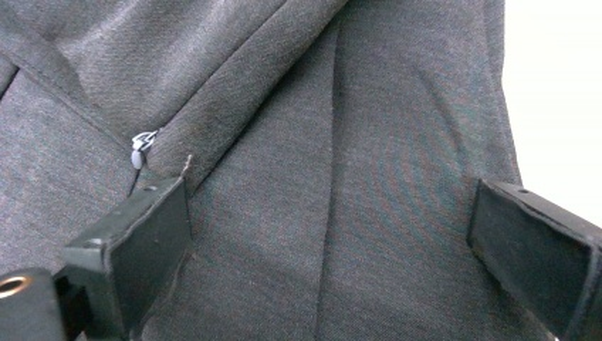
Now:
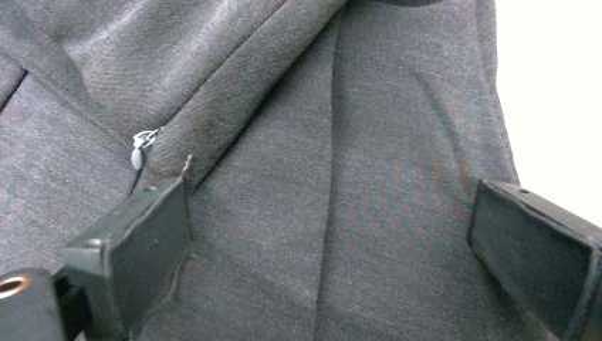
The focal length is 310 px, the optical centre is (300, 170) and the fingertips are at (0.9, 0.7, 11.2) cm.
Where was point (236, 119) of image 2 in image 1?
[179, 225]
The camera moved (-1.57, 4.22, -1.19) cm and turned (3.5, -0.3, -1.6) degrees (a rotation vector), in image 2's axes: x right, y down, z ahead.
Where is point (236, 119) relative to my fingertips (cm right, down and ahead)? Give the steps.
Match in image 1: (179, 225)
Lens distortion: small
Without the rotation = (179, 225) rotated by (-3.5, 0.3, 1.6) degrees = (178, 241)
Parallax in y = 241 − 119 = 122 px
Pixels from centre = 241 − 170 = 71 px
Depth = (focal length × move down − pixels from centre × move ahead) ÷ parallax = (310 × 4.22 − 71 × (-1.19)) ÷ 122 = (1308.2 − (-84.49)) ÷ 122 = 1392.69 ÷ 122 = 11.4 cm
Right of the camera = (x − centre x) × depth ÷ focal length = (236 − 300) × 11.4 ÷ 310 = -2.4 cm
Down from the camera = (y − centre y) × depth ÷ focal length = (119 − 170) × 11.4 ÷ 310 = -1.9 cm
Offset = (right, down, depth) − fingertips = (-2.4, -1.9, 11.4) − (0.9, 0.7, 11.2) = (-3.3, -2.6, 0.2) cm
Between the fingers? no
